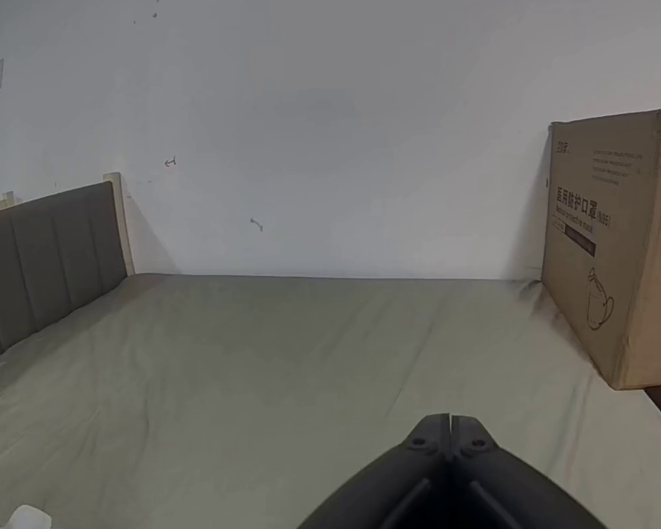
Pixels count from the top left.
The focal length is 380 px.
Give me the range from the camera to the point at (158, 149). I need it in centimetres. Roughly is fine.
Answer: It's about 128 centimetres away.
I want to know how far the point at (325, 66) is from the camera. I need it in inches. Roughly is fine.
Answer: 42 inches, roughly.
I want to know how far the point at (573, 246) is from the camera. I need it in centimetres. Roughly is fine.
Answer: The camera is 77 centimetres from the point at (573, 246).
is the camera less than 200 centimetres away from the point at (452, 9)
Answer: Yes.
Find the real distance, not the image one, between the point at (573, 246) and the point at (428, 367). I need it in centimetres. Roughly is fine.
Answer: Roughly 47 centimetres in a straight line.
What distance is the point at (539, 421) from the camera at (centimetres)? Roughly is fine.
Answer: 49 centimetres.
